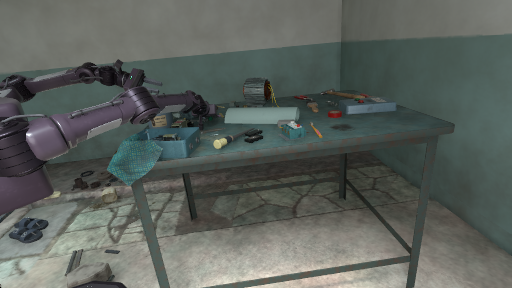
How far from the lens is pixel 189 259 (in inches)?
62.14

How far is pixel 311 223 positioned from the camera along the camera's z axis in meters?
1.790

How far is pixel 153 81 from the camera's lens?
113.4 centimetres

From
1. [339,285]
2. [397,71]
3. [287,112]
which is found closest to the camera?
[287,112]

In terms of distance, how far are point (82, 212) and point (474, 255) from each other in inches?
105.89

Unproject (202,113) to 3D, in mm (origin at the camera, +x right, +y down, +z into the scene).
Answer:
(-234, -134, 1170)

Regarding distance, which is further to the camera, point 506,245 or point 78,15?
point 78,15

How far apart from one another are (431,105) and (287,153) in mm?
1457

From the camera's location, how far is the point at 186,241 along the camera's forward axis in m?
1.731

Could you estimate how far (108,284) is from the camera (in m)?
1.130

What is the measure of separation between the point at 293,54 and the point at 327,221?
2.076 metres

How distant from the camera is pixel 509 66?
130.2cm

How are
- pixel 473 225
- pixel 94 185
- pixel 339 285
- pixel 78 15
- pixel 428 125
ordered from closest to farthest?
1. pixel 428 125
2. pixel 339 285
3. pixel 473 225
4. pixel 94 185
5. pixel 78 15

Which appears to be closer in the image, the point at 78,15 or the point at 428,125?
the point at 428,125

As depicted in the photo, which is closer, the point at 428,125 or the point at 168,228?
the point at 428,125

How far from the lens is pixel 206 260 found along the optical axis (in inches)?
61.39

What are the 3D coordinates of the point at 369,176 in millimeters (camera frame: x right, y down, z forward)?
(988, 283, 2326)

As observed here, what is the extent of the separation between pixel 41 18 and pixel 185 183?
2.501 m

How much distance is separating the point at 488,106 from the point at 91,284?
6.973ft

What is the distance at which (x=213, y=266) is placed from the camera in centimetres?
151.2

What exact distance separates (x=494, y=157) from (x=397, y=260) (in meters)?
0.814

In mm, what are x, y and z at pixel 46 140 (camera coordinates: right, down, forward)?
(-453, -8, 577)

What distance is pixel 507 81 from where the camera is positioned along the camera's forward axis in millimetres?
1320
